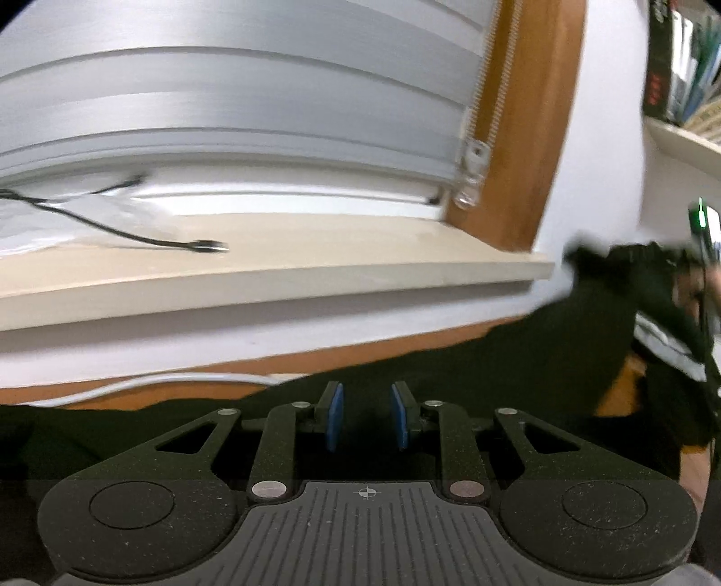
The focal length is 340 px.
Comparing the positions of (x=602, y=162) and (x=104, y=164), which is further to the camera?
(x=602, y=162)

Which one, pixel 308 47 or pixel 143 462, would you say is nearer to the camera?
pixel 143 462

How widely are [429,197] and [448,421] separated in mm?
404

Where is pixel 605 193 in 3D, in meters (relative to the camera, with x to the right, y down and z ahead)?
(0.457, -0.225, 0.520)

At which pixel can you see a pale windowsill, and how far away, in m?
(270,275), 0.235 m

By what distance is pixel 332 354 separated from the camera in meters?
0.35

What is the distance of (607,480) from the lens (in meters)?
0.05

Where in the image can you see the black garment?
(517, 361)

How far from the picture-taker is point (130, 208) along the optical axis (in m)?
0.23

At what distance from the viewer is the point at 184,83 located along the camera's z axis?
0.22m

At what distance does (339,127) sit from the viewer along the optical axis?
0.31 m

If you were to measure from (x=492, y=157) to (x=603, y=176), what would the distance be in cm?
30.4

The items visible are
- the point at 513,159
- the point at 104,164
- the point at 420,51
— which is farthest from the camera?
the point at 513,159

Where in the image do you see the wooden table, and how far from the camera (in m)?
(369, 350), 0.366 m

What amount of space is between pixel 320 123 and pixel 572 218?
438mm

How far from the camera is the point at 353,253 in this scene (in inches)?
11.35

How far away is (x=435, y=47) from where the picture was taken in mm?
306

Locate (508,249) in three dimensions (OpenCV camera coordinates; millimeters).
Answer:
(177, -75, 408)

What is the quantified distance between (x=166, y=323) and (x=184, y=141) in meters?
0.16

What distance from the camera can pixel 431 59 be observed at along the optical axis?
12.35 inches
